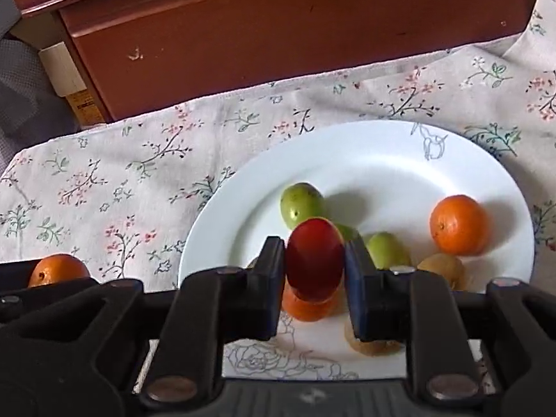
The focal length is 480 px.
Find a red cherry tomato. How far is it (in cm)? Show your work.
Pixel: (316, 245)
Edges: (314, 218), (314, 301)
Apparent span = 301 - 218 = 83 px
Real span ≈ 2.5 cm
Depth = focal length × real span / apparent span = 480 × 2.5 / 83 = 14.5 cm
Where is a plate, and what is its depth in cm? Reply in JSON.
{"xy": [380, 175], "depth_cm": 30.8}
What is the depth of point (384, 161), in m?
0.315
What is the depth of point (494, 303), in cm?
8.4
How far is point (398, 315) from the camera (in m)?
0.094
